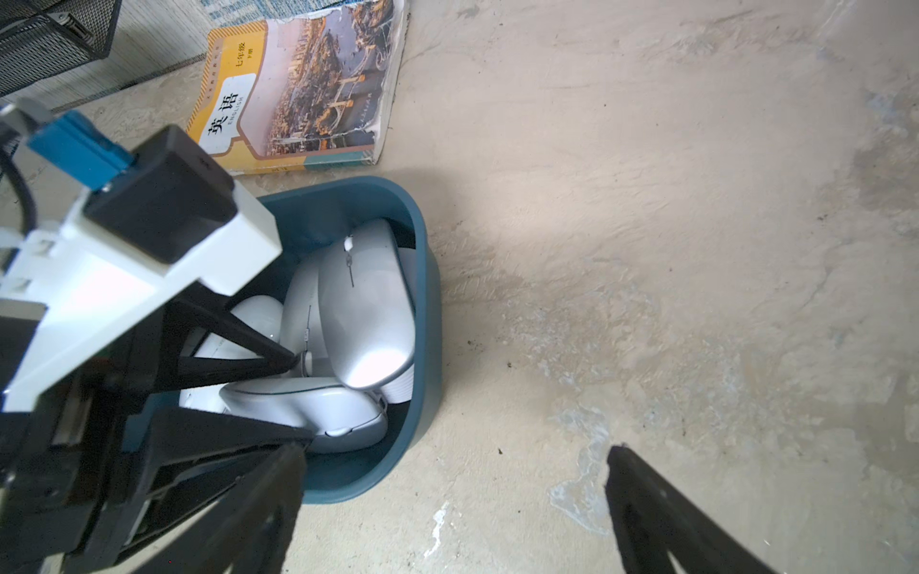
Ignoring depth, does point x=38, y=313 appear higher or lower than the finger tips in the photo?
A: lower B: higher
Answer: B
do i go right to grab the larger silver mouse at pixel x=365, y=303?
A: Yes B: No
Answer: B
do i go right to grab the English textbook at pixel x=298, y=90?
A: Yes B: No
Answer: B
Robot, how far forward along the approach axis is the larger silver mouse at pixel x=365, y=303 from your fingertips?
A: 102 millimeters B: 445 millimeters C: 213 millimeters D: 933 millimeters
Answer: A
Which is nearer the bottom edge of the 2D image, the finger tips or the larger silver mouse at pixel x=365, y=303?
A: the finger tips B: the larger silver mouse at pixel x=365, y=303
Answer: A
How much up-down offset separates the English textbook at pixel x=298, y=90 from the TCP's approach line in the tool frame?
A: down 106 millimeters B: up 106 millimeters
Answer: B
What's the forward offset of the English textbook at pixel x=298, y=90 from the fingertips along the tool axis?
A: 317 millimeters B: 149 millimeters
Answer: A
